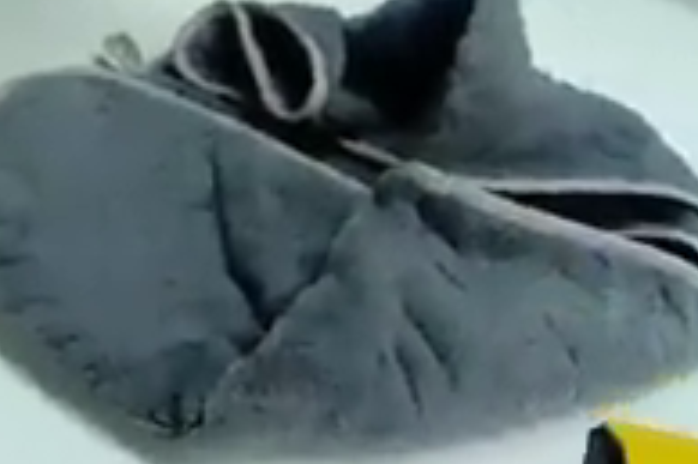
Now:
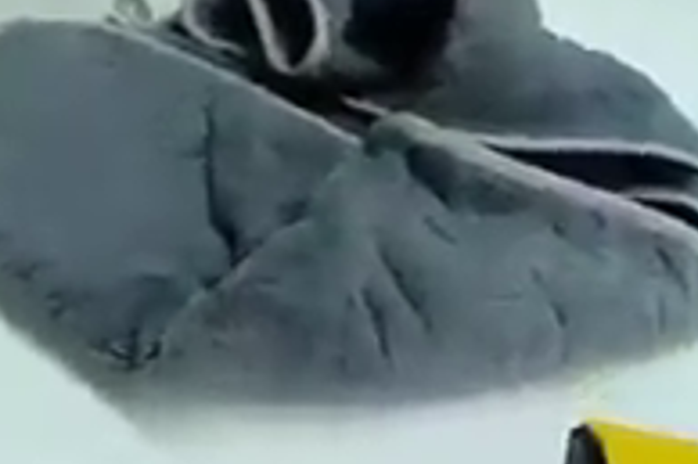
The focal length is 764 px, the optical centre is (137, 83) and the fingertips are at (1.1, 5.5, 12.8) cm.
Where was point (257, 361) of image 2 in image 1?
[295, 423]
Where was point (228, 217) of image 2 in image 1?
[246, 270]
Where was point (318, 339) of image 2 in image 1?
[353, 398]
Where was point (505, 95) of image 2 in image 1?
[504, 139]
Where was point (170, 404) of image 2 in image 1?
[203, 463]
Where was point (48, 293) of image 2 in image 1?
[84, 364]
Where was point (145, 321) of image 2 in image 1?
[186, 390]
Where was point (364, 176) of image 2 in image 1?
[377, 226]
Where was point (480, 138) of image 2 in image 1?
[484, 183]
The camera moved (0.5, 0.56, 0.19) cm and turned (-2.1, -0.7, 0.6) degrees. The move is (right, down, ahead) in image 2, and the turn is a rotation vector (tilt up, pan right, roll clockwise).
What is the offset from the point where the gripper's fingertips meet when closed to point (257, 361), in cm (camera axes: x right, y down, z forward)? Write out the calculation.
In image 1: (295, 423)
Lens distortion: too large to triangulate
Depth by eye ~ 18.5 cm
Right of the camera ~ 3.1 cm
Down from the camera ~ 7.1 cm
From the fingertips = (right, down, depth) - fingertips = (3.1, 7.1, 18.5) - (1.1, 5.5, 12.8) = (2.0, 1.6, 5.7) cm
Would closing now pinch that exact spot? no
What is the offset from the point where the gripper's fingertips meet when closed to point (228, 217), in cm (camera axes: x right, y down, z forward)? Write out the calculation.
In image 1: (246, 270)
Lens distortion: too large to triangulate
Depth by eye ~ 23.9 cm
Right of the camera = (x - centre x) * depth / focal length = (228 - 137) * 23.9 / 764 = 2.8 cm
Down from the camera = (y - centre y) * depth / focal length = (217 - 83) * 23.9 / 764 = 4.2 cm
From the fingertips = (right, down, depth) - fingertips = (2.8, 4.2, 23.9) - (1.1, 5.5, 12.8) = (1.7, -1.3, 11.1) cm
Would closing now pinch that exact spot? no
